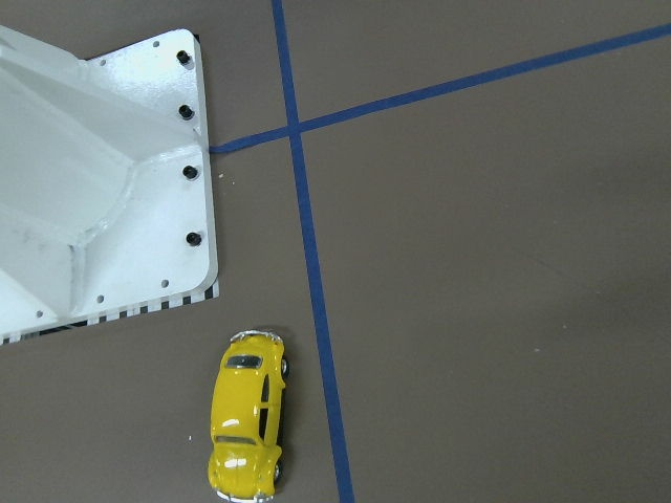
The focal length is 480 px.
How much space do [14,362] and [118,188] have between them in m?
0.17

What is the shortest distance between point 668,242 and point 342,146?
236mm

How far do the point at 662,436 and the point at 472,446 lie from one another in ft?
0.36

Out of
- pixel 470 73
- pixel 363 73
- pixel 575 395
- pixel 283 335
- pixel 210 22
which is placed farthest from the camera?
pixel 210 22

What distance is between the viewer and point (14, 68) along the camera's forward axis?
31.4 cm

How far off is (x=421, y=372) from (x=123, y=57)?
0.39 meters

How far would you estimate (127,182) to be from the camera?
409 millimetres

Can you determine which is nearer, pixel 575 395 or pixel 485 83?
pixel 575 395

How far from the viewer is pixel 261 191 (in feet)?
1.29

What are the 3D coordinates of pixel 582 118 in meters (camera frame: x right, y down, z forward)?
(0.178, -0.094, 0.348)

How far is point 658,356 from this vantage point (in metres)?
0.29

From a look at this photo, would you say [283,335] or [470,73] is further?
[470,73]

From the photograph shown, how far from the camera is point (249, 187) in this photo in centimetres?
39.7

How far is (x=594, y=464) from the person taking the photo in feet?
0.94

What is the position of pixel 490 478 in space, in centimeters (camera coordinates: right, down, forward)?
(9.5, 14.1, 29.7)

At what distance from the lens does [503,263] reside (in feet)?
1.09

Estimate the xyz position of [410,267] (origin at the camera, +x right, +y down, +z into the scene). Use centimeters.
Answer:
(5.4, 1.3, 34.9)

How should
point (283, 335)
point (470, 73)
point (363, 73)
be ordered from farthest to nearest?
point (363, 73) → point (470, 73) → point (283, 335)

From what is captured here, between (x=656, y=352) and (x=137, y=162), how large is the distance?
0.41 metres

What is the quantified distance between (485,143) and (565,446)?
8.36 inches

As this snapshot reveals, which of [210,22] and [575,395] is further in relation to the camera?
[210,22]

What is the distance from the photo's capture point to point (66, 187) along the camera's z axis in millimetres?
374

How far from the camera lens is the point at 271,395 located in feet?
1.05
